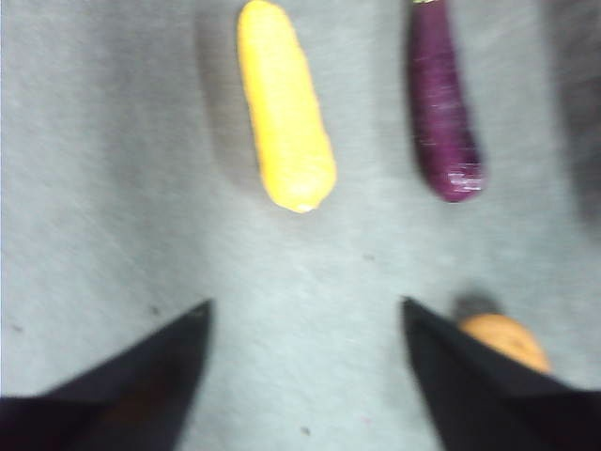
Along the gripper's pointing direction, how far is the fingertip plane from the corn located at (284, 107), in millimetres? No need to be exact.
157 millimetres more.

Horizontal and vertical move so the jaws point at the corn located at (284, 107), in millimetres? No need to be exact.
Slide 14 millimetres left and 48 millimetres up.

